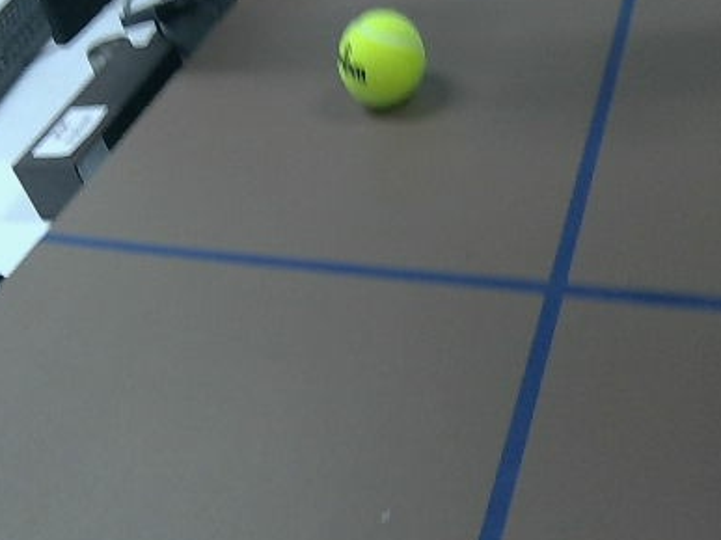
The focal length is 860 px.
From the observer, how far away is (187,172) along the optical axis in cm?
68.6

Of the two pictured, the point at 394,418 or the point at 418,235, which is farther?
the point at 418,235

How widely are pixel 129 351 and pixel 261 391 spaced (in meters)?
0.105

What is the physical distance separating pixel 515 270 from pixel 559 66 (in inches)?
8.97

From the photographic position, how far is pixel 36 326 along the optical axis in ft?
1.922

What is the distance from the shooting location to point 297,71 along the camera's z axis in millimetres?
766

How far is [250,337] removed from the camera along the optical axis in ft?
1.750

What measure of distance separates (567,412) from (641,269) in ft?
0.356

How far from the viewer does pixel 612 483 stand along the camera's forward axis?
1.356ft

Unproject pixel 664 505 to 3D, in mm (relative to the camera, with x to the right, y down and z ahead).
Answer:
(134, 104, 401)

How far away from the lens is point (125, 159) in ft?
2.368

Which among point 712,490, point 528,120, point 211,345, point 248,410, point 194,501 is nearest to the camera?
point 712,490

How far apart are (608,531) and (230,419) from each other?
0.206m

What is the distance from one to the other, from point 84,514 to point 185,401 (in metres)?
0.084

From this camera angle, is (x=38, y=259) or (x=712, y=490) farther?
(x=38, y=259)

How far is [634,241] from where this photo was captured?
523mm

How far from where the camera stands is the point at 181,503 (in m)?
0.455

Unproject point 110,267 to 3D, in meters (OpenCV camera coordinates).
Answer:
(-0.182, -0.002, 0.617)

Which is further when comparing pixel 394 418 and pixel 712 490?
pixel 394 418

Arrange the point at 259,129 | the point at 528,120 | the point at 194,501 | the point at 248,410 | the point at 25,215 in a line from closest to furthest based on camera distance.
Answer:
1. the point at 194,501
2. the point at 248,410
3. the point at 528,120
4. the point at 259,129
5. the point at 25,215

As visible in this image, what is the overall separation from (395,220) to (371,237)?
2.1 cm

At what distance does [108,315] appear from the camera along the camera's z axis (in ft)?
1.896

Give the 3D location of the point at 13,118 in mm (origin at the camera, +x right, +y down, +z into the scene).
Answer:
(-441, -193, 1063)
